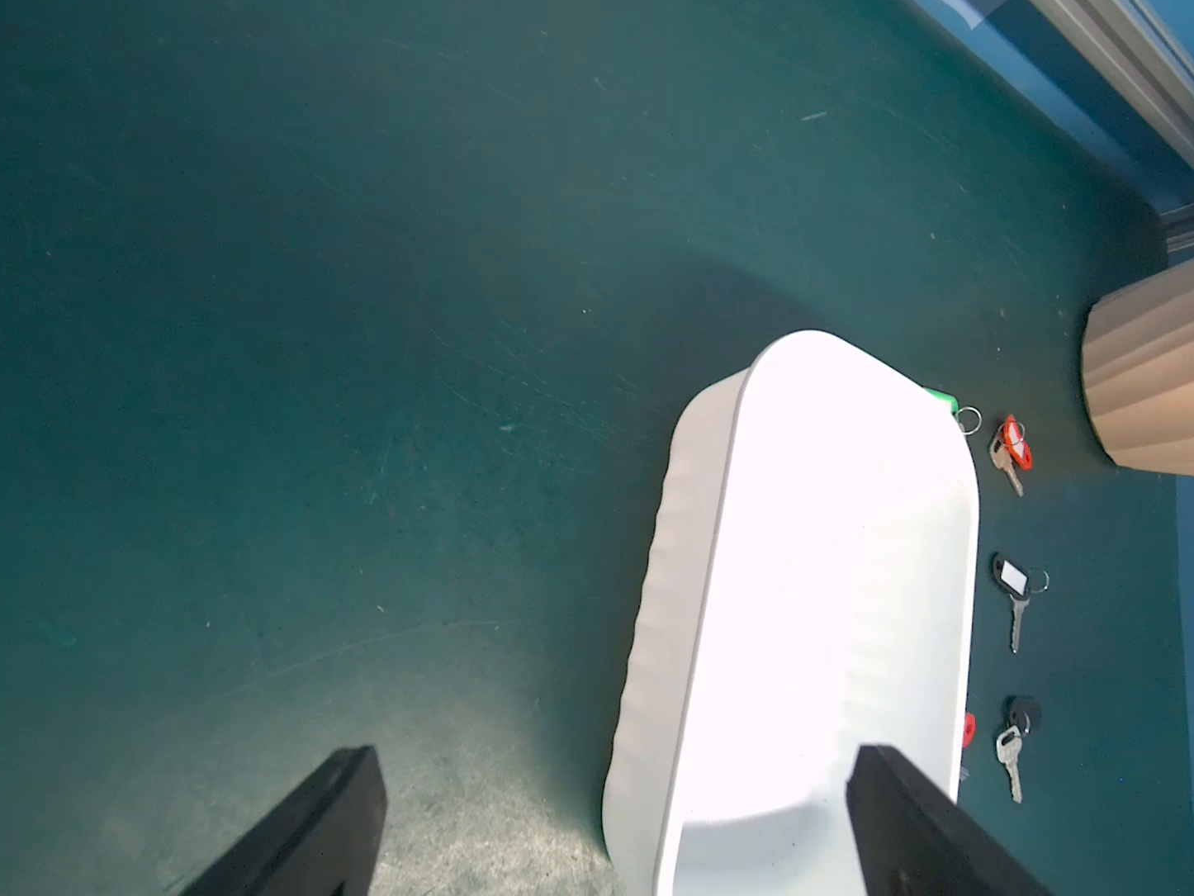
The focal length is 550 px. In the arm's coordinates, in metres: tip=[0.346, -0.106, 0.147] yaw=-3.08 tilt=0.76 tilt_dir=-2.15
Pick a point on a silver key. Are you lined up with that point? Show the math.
Silver key: pixel (1009, 742)
Where the gripper would land if lowered straight down: (444, 604)
Error right in the image ≈ 0.385 m
Error up in the image ≈ -0.120 m
Image right, in the arm's axes = (cos(yaw), sin(yaw)) = (cos(-3.08), sin(-3.08)) = (-0.998, -0.062)
Image up, in the arm's axes = (-sin(yaw), cos(yaw)) = (0.062, -0.998)
Move = error right * image right + error up * image up = 0.385 * (-0.998, -0.062) + (-0.120) * (0.062, -0.998) = (-0.392, 0.096) m
Target = tip + move = (0.346, -0.106) + (-0.392, 0.096) = (-0.046, -0.010) m
Length of the move = sqrt((-0.392)^2 + 0.096^2) = 0.404 m
Lined up (within 0.02 m)? 0.404 >= 0.02, so no
